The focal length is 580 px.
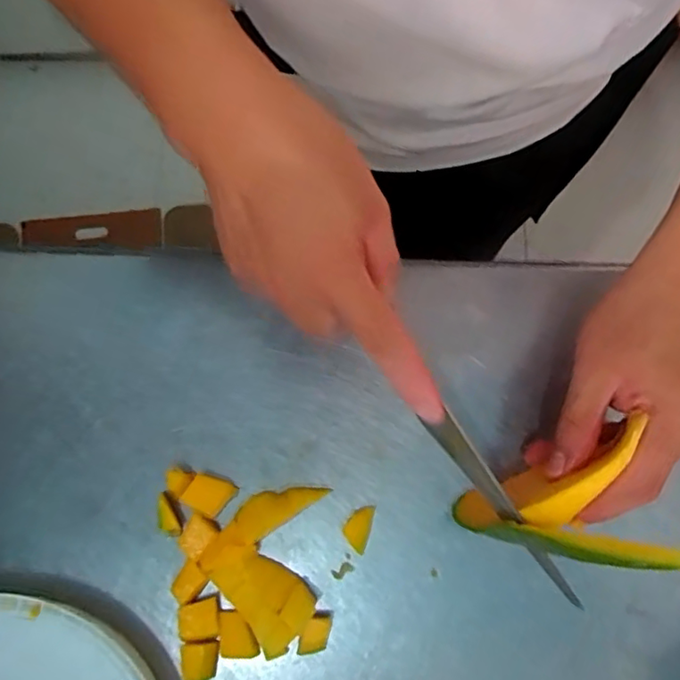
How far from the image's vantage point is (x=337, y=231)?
23.6cm

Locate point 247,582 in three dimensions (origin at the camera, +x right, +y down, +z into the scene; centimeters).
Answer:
(-5.1, 13.3, 31.9)

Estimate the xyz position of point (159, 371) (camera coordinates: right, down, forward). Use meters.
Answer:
(-0.111, 0.019, 0.356)

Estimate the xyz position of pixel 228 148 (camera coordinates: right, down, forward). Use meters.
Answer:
(-0.044, -0.076, 0.230)

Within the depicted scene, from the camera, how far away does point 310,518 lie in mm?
342

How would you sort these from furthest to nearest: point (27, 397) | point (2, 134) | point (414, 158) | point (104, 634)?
point (2, 134) > point (414, 158) > point (27, 397) > point (104, 634)

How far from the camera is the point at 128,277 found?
36.6 centimetres

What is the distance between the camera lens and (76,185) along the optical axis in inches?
51.65

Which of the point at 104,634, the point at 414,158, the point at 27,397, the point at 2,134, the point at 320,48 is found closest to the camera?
the point at 320,48

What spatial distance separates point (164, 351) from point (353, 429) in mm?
126

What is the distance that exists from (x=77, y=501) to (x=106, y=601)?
0.06 m

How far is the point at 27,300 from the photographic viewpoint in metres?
0.37

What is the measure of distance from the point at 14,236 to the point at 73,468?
3.556 feet

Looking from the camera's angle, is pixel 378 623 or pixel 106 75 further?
pixel 106 75

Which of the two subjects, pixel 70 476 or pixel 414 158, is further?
pixel 414 158

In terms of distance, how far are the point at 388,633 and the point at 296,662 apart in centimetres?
5.3

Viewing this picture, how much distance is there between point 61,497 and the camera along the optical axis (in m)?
0.34

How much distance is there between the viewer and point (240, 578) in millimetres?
320

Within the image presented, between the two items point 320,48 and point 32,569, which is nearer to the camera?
point 320,48

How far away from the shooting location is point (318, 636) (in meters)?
0.32

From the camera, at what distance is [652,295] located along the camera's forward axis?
0.28 m

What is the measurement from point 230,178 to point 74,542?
0.759ft

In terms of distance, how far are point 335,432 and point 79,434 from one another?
153 mm
